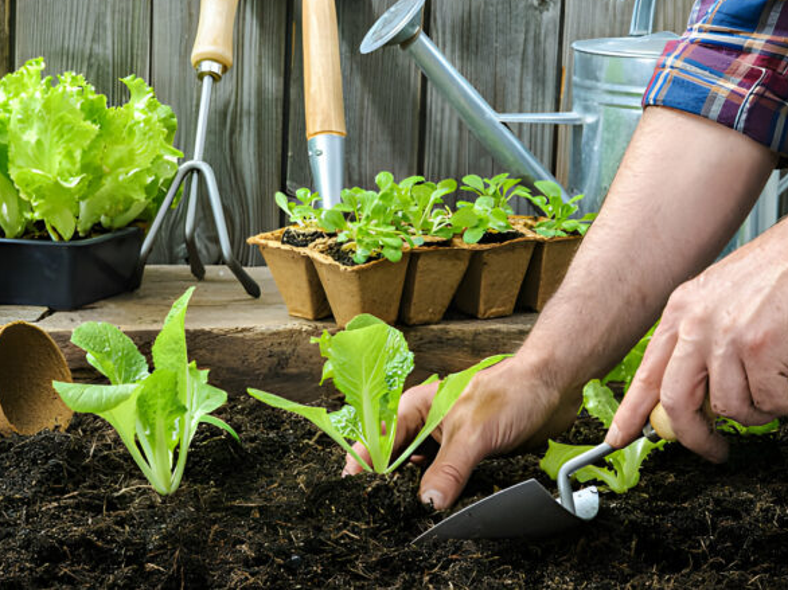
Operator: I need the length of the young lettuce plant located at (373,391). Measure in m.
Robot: About 0.145 m
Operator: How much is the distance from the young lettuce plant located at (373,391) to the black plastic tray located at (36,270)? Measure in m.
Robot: About 0.326 m
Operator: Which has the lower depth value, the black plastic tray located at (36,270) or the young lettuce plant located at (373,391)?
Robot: The young lettuce plant
